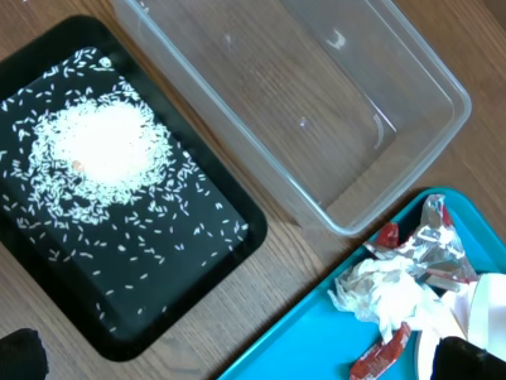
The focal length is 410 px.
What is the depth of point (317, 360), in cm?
41.2
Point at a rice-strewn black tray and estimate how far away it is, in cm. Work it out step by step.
Pixel: (128, 260)
Edge pixels: (11, 251), (173, 108)
Size in the image = √((173 - 11)² + (251 - 108)²) = 216 px
Physical size ≈ 19.9 cm
Distance = focal length × physical size / size in the image = 410 × 19.9 / 216 = 37.8 cm
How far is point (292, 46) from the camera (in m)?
0.451
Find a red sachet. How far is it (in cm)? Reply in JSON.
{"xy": [382, 355], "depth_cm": 40.8}
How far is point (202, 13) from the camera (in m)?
0.435
